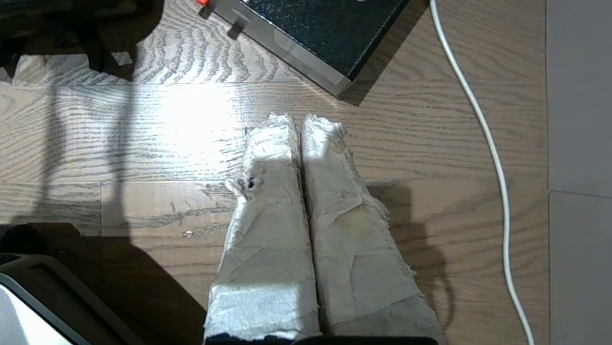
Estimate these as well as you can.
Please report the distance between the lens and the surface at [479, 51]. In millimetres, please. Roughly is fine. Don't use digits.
five hundred eighty millimetres
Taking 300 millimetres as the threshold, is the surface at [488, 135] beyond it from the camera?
yes
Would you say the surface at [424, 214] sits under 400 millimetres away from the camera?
no
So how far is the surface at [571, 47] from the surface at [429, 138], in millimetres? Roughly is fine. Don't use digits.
one hundred eighty-eight millimetres
